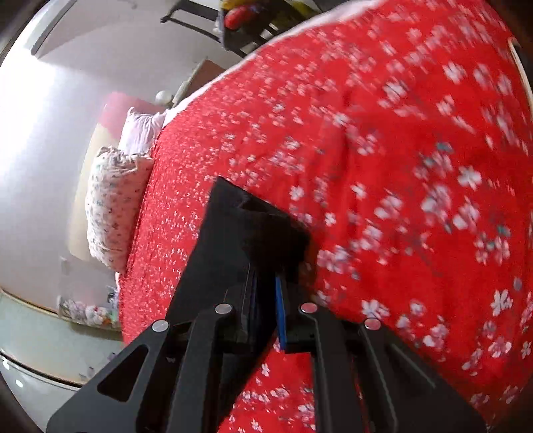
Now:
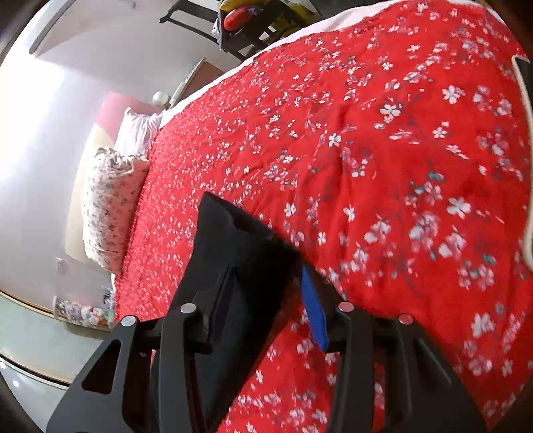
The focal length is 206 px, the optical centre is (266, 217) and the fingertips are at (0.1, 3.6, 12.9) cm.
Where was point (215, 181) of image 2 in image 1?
[220, 172]
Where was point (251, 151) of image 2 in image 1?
[255, 140]
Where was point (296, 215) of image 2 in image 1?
[302, 197]
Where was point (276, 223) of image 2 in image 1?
[283, 208]
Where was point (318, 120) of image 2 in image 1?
[323, 105]
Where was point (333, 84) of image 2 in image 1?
[335, 70]
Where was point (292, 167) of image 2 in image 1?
[297, 151]
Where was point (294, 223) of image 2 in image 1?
[301, 205]
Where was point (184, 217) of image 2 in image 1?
[188, 210]
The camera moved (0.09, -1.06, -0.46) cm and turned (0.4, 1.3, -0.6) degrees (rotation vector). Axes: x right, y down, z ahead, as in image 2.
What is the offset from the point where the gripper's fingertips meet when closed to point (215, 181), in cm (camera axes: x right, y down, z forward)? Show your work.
Match in image 1: (220, 172)
Lens distortion: small
Corrected for the turn = (220, 172) rotated by (-0.4, -1.3, 0.6) degrees = (216, 173)
Shift in y = 173 - 181 = -8 px, too small to triangulate
Depth ~ 28.2 cm
Right of the camera ~ -7.2 cm
Down from the camera ~ -5.1 cm
Offset = (right, down, depth) - fingertips = (-7.2, -5.1, 28.2) - (0.1, 3.6, 12.9) = (-7.3, -8.7, 15.3) cm
If I closed now, would that point be between the fingertips? no
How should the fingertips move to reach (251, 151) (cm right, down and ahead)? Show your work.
Match in image 1: (255, 140)
Lens distortion: too large to triangulate
Depth ~ 22.7 cm
Right of the camera ~ -1.8 cm
Down from the camera ~ -7.5 cm
Offset = (right, down, depth) - fingertips = (-1.8, -7.5, 22.7) - (0.1, 3.6, 12.9) = (-1.9, -11.1, 9.8) cm
If I closed now, would that point be between the fingertips? no
